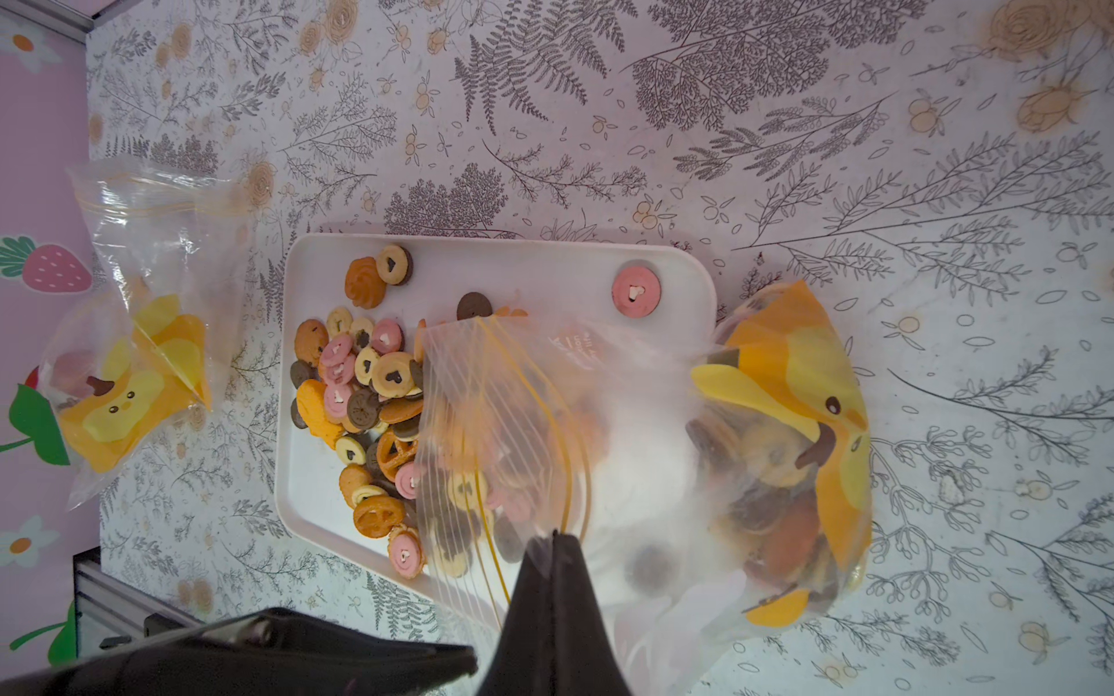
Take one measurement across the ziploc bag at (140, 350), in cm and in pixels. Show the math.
Physical span ~ 29.8 cm
Edge pixels: (124, 460), (167, 170)
Span in pixels = sqrt((167 - 124)**2 + (460 - 170)**2) = 293 px
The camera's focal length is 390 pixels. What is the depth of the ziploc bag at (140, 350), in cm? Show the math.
Depth = focal length * physical span / span in pixels = 390 * 29.8 / 293 = 39.7 cm
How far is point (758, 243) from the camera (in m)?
0.233
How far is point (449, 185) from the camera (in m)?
0.316
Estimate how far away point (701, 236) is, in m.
0.245
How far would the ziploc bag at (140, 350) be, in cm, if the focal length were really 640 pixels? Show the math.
Depth = focal length * physical span / span in pixels = 640 * 29.8 / 293 = 65.1 cm
